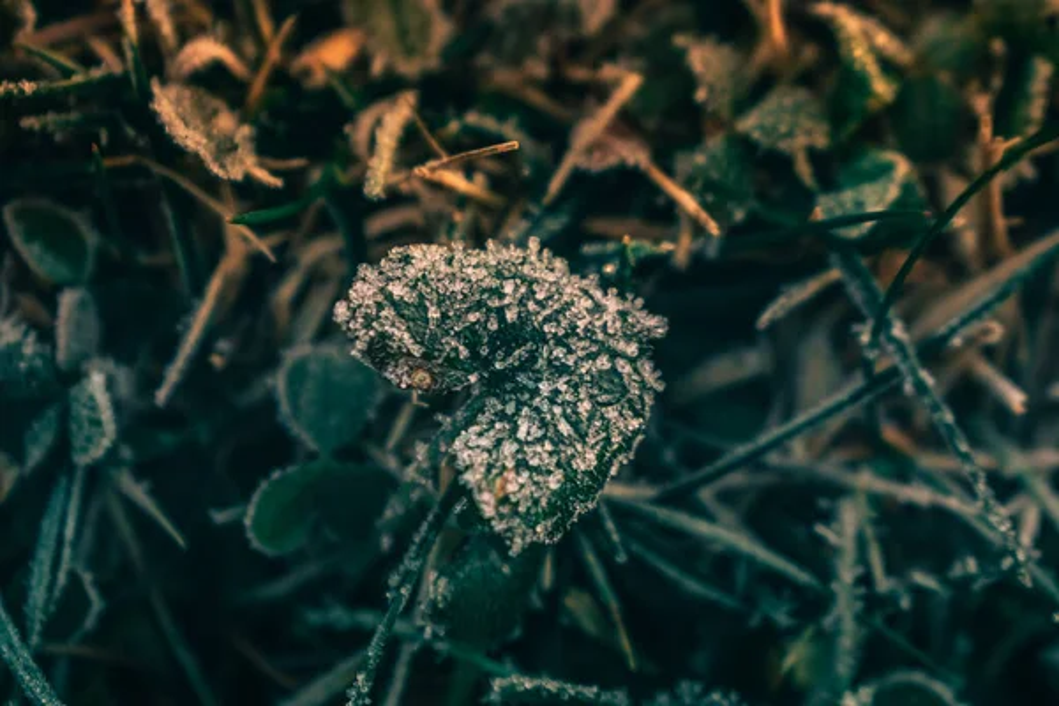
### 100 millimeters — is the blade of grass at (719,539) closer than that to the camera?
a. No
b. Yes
b

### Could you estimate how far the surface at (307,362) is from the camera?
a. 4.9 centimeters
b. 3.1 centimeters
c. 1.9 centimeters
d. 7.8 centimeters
d

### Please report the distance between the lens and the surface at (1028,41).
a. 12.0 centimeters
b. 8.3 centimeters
b

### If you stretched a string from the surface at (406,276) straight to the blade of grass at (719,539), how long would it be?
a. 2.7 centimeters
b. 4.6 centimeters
a

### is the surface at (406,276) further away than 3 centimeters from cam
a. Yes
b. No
a

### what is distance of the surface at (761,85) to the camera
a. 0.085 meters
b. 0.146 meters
a

